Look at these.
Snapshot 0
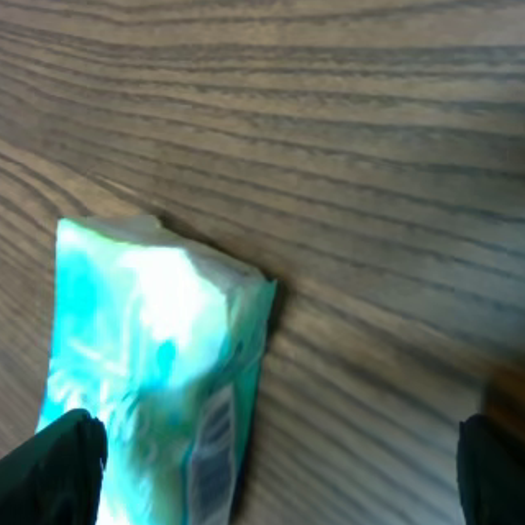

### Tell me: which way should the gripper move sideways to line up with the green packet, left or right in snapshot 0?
Left.

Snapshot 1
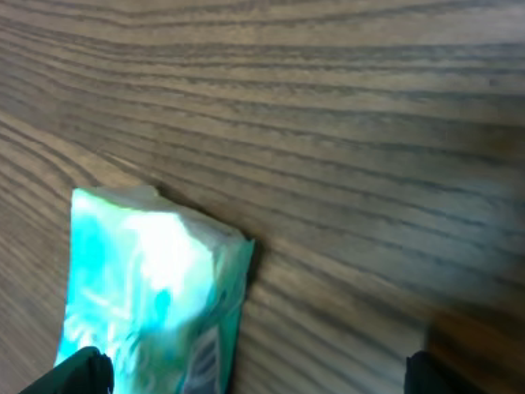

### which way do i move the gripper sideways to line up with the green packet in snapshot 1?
Left.

